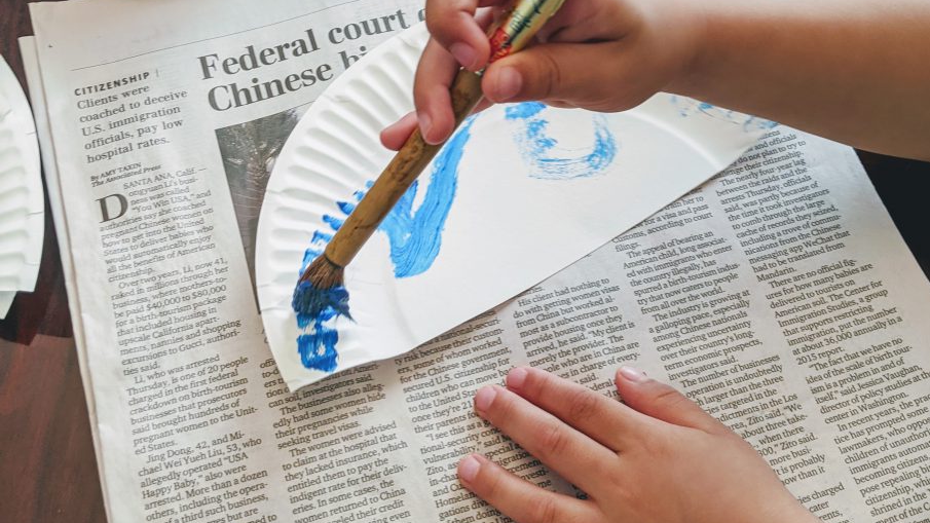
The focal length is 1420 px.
What's the camera depth reading for the paper plate at (x=461, y=207) in cm? -> About 57.0 centimetres.
